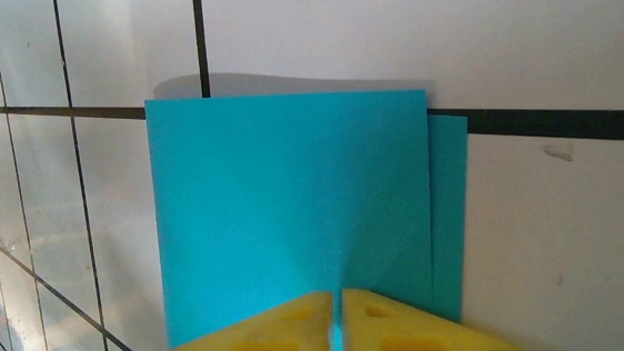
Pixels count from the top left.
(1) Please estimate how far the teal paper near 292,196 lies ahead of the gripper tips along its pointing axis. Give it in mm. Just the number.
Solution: 12
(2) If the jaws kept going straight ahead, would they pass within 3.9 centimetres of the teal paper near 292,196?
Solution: yes
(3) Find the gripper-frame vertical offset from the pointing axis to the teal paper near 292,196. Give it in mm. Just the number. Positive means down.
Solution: -22
